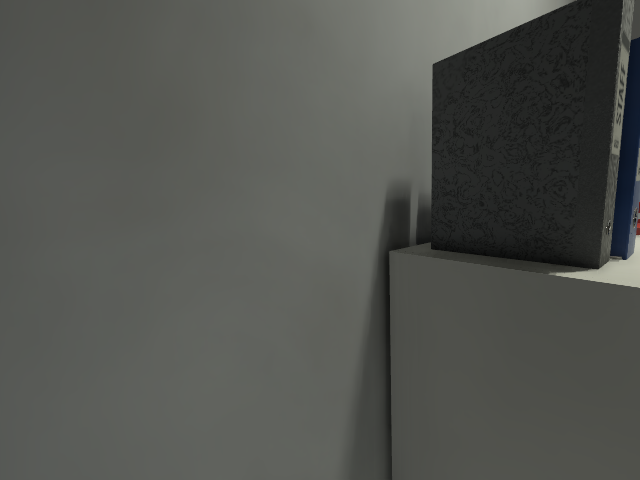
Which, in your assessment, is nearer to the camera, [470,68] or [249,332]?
[249,332]

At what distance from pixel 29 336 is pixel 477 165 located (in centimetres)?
65.2

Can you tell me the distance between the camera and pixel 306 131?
0.468 metres

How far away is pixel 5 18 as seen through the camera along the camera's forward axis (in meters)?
0.264

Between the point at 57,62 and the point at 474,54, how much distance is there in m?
0.578

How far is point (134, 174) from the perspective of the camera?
1.091 ft

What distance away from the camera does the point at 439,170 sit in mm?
560

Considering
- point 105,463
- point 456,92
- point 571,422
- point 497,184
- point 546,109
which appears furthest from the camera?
point 456,92

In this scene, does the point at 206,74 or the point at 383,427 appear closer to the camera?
the point at 206,74

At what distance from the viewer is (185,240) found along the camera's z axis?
14.63 inches

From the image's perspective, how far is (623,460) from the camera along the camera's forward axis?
1.136 ft

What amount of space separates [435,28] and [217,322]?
2.501 feet

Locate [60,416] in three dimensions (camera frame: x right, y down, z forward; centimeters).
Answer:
(-28.2, 19.2, 31.1)

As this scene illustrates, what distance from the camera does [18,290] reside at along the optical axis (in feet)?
0.930

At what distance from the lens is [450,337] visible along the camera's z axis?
510 millimetres

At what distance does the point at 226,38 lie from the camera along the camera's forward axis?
1.250 ft

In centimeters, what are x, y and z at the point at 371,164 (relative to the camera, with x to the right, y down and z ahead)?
(10.1, -14.9, 56.3)

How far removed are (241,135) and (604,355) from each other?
54.3 centimetres

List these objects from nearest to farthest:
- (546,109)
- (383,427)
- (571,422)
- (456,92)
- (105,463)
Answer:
1. (105,463)
2. (571,422)
3. (546,109)
4. (456,92)
5. (383,427)

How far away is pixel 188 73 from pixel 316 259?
323 mm

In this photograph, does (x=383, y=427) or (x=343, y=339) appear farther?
(x=383, y=427)

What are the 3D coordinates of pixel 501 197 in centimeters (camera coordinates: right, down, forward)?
(30.4, -7.1, 47.9)

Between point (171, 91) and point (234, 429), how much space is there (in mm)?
479
